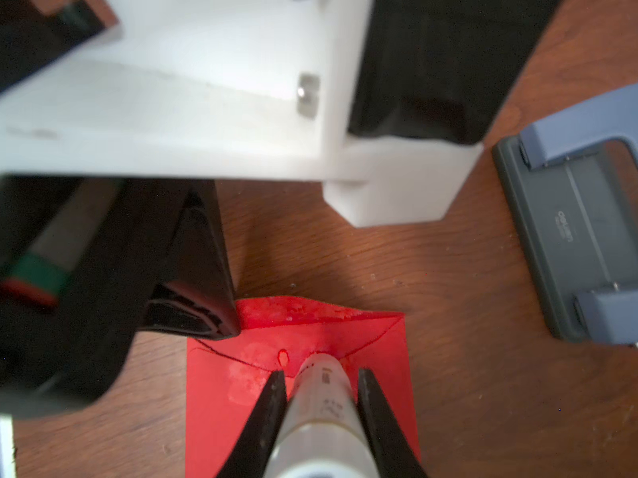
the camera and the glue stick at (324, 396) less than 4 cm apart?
No

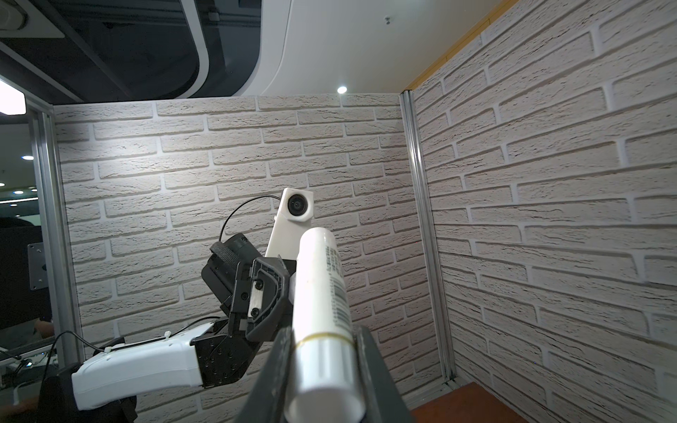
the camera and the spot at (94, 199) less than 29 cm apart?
No

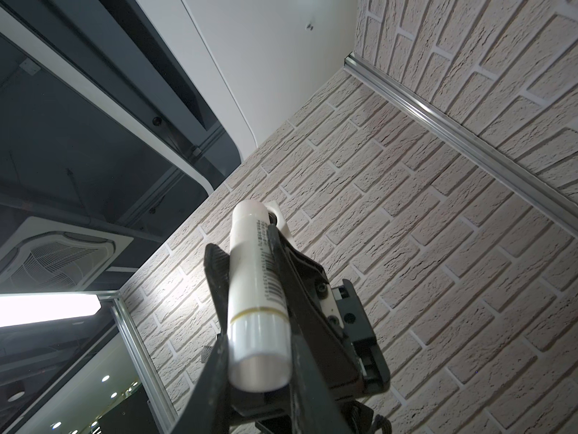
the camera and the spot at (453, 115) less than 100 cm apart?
Yes

